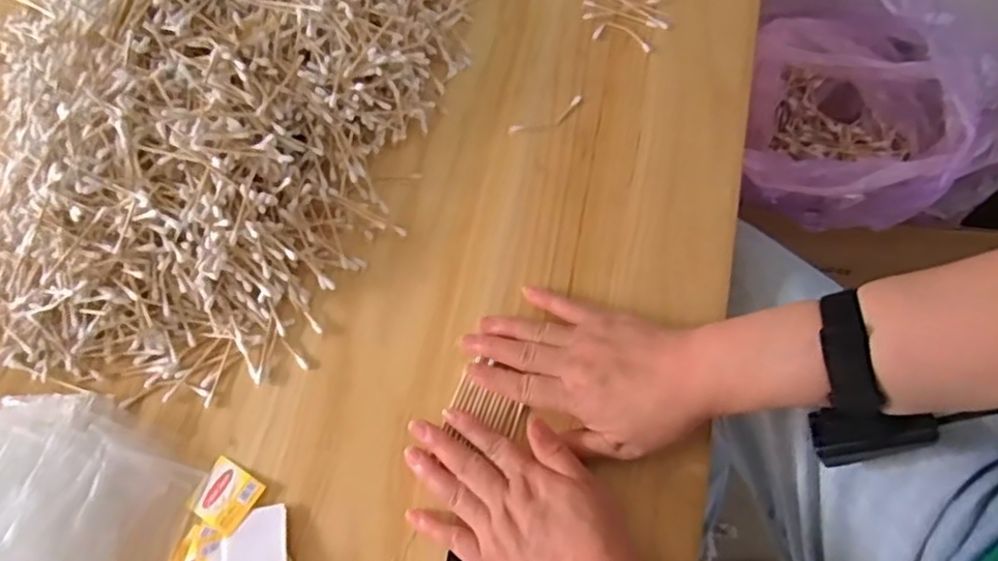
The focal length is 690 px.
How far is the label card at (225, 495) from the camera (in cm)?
46.8
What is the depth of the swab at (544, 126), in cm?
58.8
